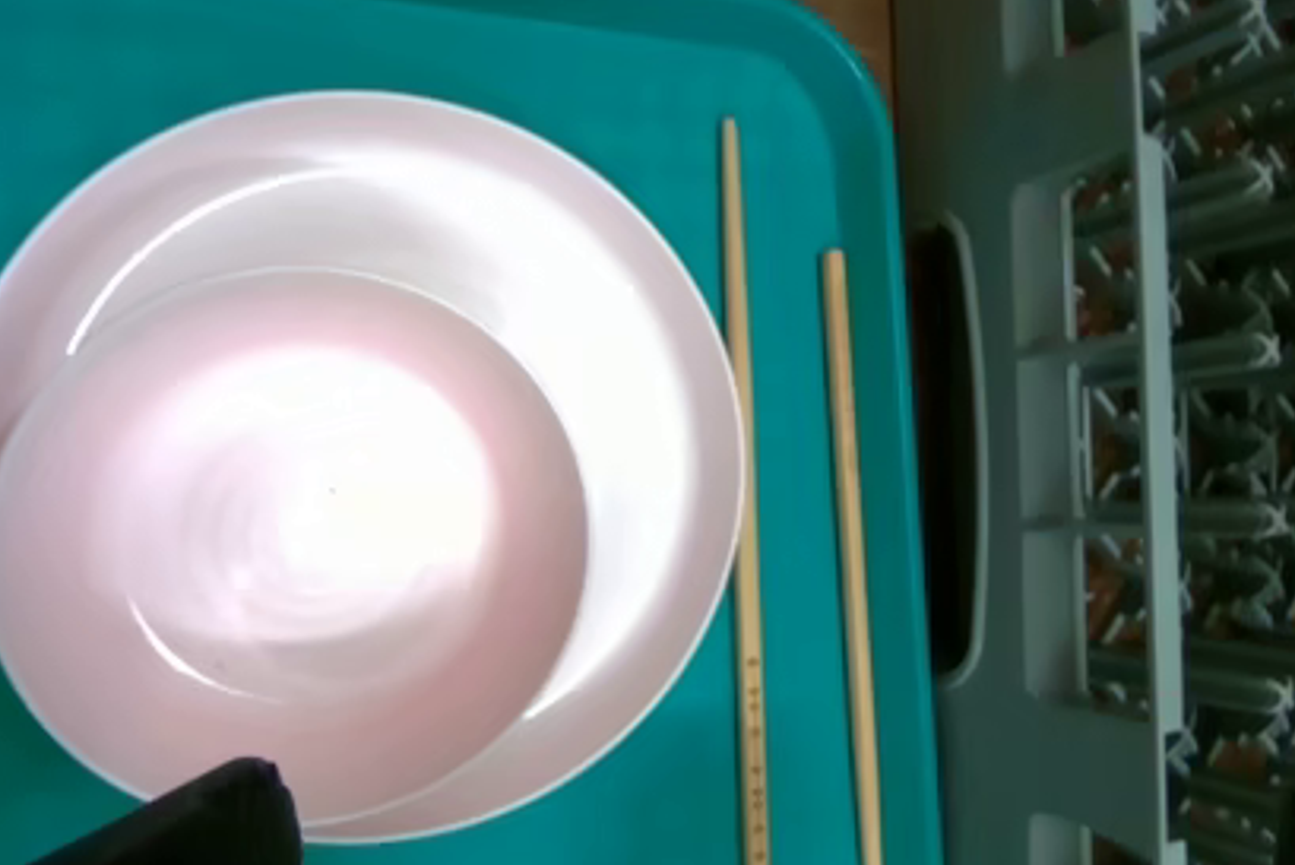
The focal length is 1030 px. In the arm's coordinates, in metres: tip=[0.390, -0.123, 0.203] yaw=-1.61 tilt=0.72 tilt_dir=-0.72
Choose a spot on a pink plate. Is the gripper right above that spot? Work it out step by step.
Pink plate: at (283, 549)
Going straight down, the gripper lands at: (414, 627)
Gap right in the picture ≈ -0.032 m
Gap up in the picture ≈ 0.020 m
Picture right, in the arm's axes = (cos(yaw), sin(yaw)) = (cos(-1.61), sin(-1.61)) = (-0.039, -0.999)
Picture up, in the arm's axes = (-sin(yaw), cos(yaw)) = (0.999, -0.039)
Move = gap right * picture right + gap up * picture up = -0.032 * (-0.039, -0.999) + 0.020 * (0.999, -0.039) = (0.021, 0.031) m
New position = tip + move = (0.390, -0.123) + (0.021, 0.031) = (0.411, -0.092) m
Length of the move = sqrt(0.021^2 + 0.031^2) = 0.037 m
Lined up (within 0.02 m)? 0.037 >= 0.02, so no
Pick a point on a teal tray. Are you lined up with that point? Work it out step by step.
Teal tray: at (20, 20)
Going straight down, the gripper lands at: (414, 627)
Gap right in the picture ≈ -0.094 m
Gap up in the picture ≈ 0.143 m
Picture right, in the arm's axes = (cos(yaw), sin(yaw)) = (cos(-1.61), sin(-1.61)) = (-0.039, -0.999)
Picture up, in the arm's axes = (-sin(yaw), cos(yaw)) = (0.999, -0.039)
Move = gap right * picture right + gap up * picture up = -0.094 * (-0.039, -0.999) + 0.143 * (0.999, -0.039) = (0.147, 0.088) m
New position = tip + move = (0.390, -0.123) + (0.147, 0.088) = (0.537, -0.035) m
Length of the move = sqrt(0.147^2 + 0.088^2) = 0.171 m
Lined up (within 0.02 m)? 0.171 >= 0.02, so no
